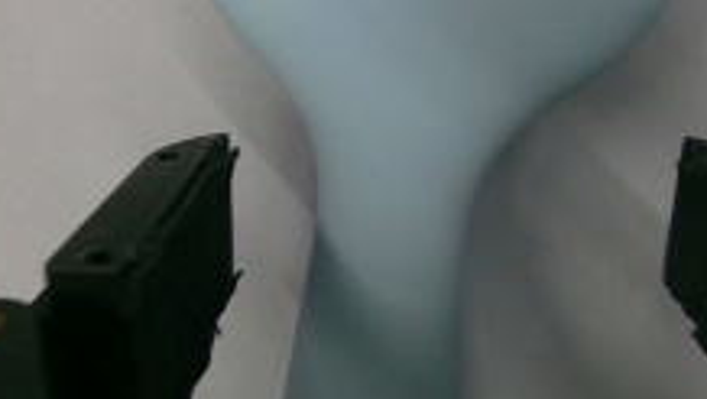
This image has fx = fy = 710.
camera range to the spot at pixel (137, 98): 5.1 inches
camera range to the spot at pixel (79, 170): 5.1 inches
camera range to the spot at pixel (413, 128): 2.9 inches
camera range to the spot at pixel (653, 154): 4.6 inches
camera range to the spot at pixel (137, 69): 5.1 inches
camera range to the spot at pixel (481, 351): 4.6 inches
